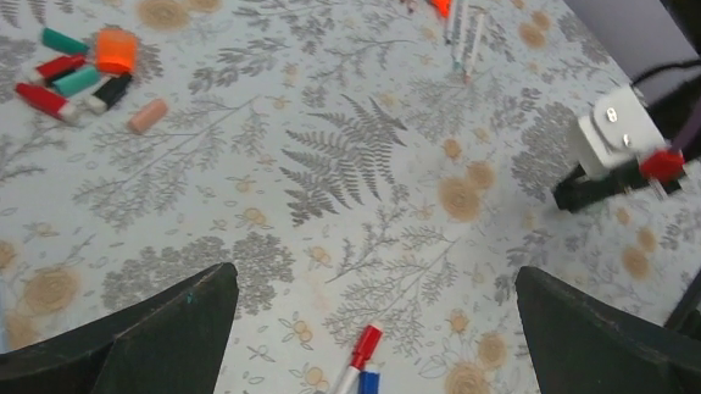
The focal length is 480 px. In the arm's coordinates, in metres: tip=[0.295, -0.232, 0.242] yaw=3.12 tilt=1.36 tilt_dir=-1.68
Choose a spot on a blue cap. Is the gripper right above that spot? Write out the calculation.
Blue cap: at (370, 377)
Spot straight below the gripper: (258, 374)
Gap right in the picture ≈ 0.079 m
Gap up in the picture ≈ 0.002 m
Picture right, in the arm's axes = (cos(yaw), sin(yaw)) = (cos(3.12), sin(3.12)) = (-1.000, 0.022)
Picture up, in the arm's axes = (-sin(yaw), cos(yaw)) = (-0.022, -1.000)
Move = gap right * picture right + gap up * picture up = 0.079 * (-1.000, 0.022) + 0.002 * (-0.022, -1.000) = (-0.079, 0.000) m
Goal = tip + move = (0.295, -0.232) + (-0.079, 0.000) = (0.216, -0.232) m
Length of the move = sqrt((-0.079)^2 + 0.000^2) = 0.079 m
Lined up (within 0.02 m)? 0.079 >= 0.02, so no
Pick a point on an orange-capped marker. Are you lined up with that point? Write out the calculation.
Orange-capped marker: at (115, 45)
Spot straight below the gripper: (258, 374)
Gap right in the picture ≈ -0.143 m
Gap up in the picture ≈ 0.235 m
Picture right, in the arm's axes = (cos(yaw), sin(yaw)) = (cos(3.12), sin(3.12)) = (-1.000, 0.022)
Picture up, in the arm's axes = (-sin(yaw), cos(yaw)) = (-0.022, -1.000)
Move = gap right * picture right + gap up * picture up = -0.143 * (-1.000, 0.022) + 0.235 * (-0.022, -1.000) = (0.138, -0.238) m
Goal = tip + move = (0.295, -0.232) + (0.138, -0.238) = (0.433, -0.470) m
Length of the move = sqrt(0.138^2 + (-0.238)^2) = 0.275 m
Lined up (within 0.02 m)? 0.275 >= 0.02, so no
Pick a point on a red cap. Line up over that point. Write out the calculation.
Red cap: at (367, 344)
Spot straight below the gripper: (258, 374)
Gap right in the picture ≈ 0.075 m
Gap up in the picture ≈ 0.025 m
Picture right, in the arm's axes = (cos(yaw), sin(yaw)) = (cos(3.12), sin(3.12)) = (-1.000, 0.022)
Picture up, in the arm's axes = (-sin(yaw), cos(yaw)) = (-0.022, -1.000)
Move = gap right * picture right + gap up * picture up = 0.075 * (-1.000, 0.022) + 0.025 * (-0.022, -1.000) = (-0.076, -0.023) m
Goal = tip + move = (0.295, -0.232) + (-0.076, -0.023) = (0.219, -0.255) m
Length of the move = sqrt((-0.076)^2 + (-0.023)^2) = 0.079 m
Already lined up (within 0.02 m)? 0.079 >= 0.02, so no
